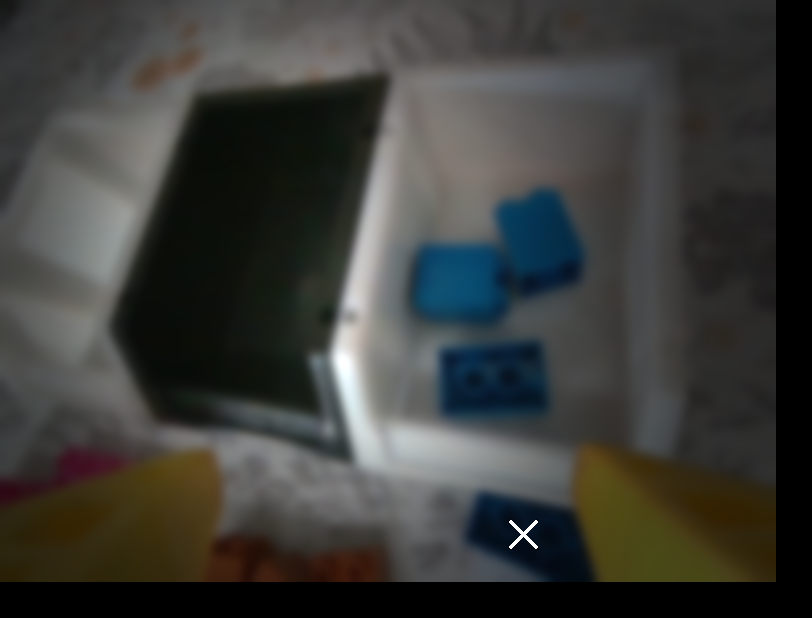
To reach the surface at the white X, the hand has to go right.
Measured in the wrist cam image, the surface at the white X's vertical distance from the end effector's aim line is 10.1 centimetres down.
